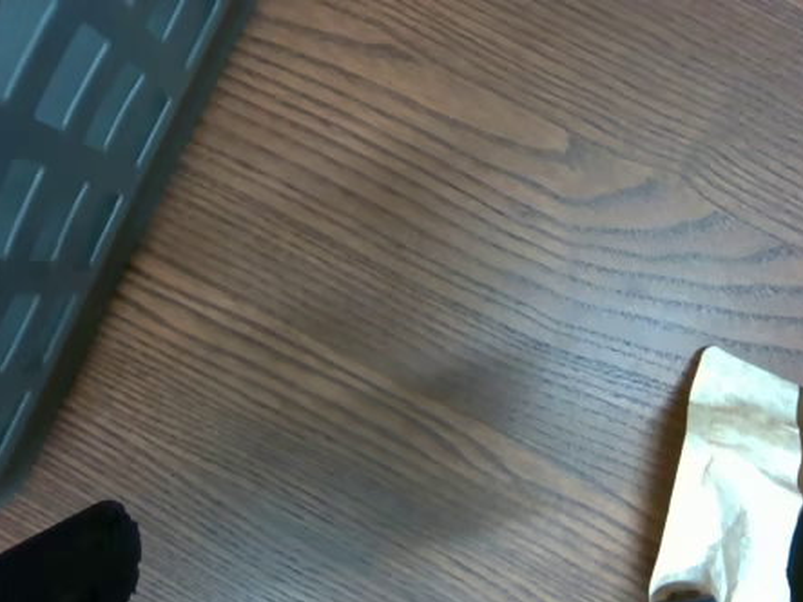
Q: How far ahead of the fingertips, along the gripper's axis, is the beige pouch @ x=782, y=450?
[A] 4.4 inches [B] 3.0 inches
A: A
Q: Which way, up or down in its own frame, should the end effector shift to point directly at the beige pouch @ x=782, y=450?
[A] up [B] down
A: B
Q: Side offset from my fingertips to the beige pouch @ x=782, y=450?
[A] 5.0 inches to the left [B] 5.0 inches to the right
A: B
